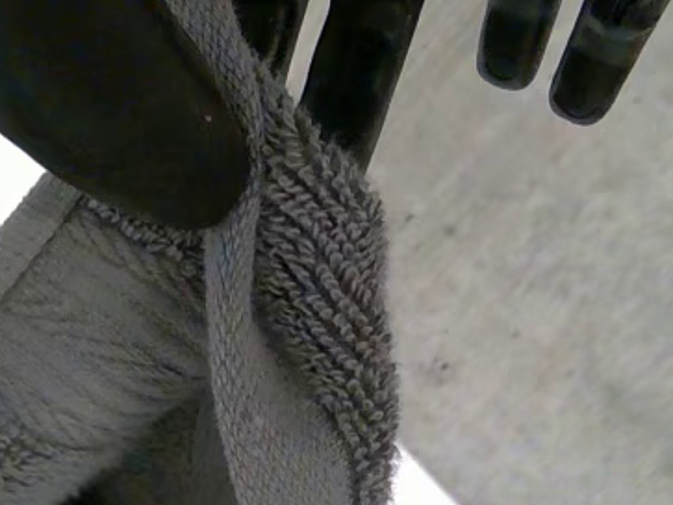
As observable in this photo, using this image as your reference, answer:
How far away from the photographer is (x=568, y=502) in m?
0.591

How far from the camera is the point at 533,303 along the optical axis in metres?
0.614

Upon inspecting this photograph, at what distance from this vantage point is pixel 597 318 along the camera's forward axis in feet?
1.948

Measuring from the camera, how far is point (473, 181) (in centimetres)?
64.1

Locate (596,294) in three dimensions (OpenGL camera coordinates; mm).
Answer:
(207, -34, -595)

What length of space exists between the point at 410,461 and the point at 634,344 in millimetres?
207

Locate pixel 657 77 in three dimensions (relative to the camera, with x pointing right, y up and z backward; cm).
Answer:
(25.1, 13.7, -59.0)

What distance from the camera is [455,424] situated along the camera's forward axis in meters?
0.632

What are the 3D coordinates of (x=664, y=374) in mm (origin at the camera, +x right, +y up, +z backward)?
(251, -94, -571)

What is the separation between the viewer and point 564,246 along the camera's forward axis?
0.608 m

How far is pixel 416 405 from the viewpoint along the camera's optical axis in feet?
2.121

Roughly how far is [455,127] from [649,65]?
15.9 centimetres

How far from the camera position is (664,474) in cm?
56.6

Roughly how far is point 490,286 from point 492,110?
0.151 m

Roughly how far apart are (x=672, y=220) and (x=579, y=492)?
227 millimetres

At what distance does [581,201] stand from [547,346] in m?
0.121

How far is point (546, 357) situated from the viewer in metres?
0.607

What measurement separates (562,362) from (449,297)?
107 millimetres
